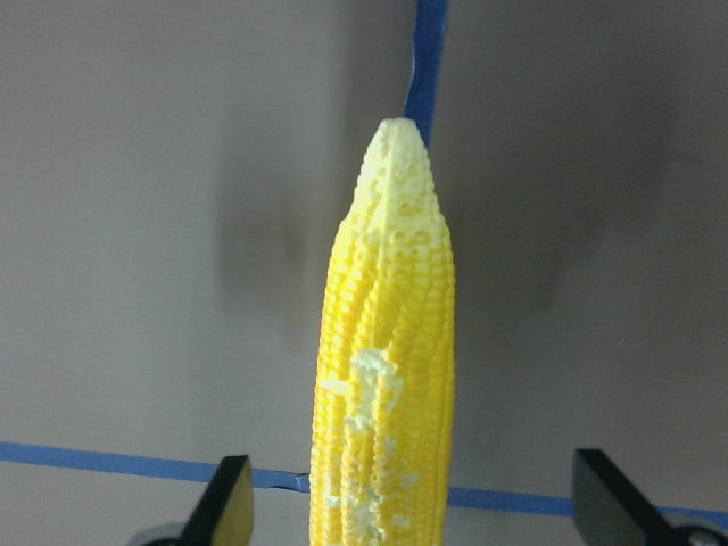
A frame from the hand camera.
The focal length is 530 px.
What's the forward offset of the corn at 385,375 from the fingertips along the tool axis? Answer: About 0.009m
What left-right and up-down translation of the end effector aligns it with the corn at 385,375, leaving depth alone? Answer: Left 0.007m, up 0.025m
